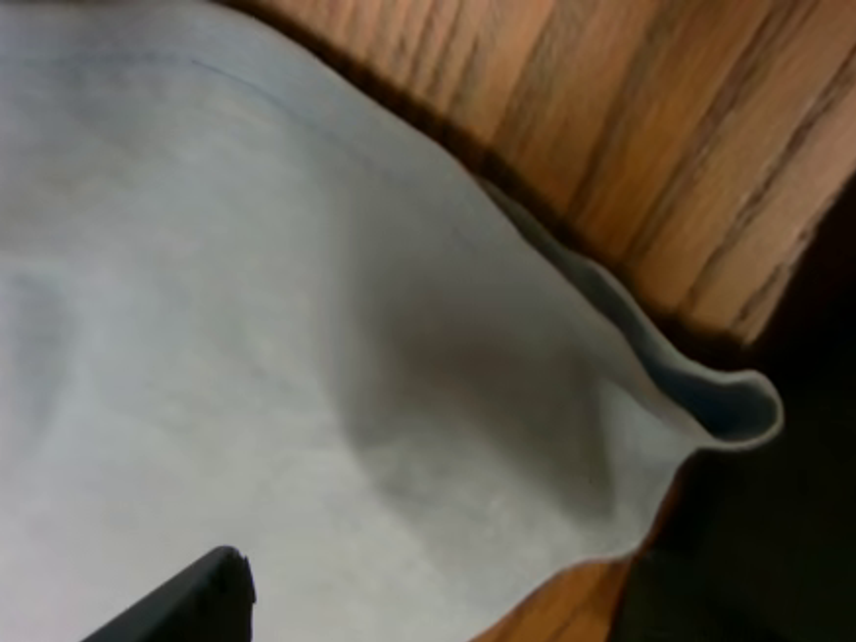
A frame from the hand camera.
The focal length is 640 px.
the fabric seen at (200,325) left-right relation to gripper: Left.
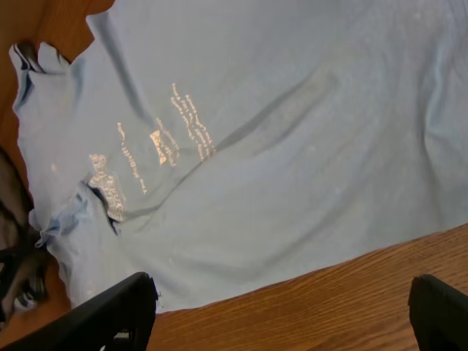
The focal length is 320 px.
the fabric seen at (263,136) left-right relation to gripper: Left.
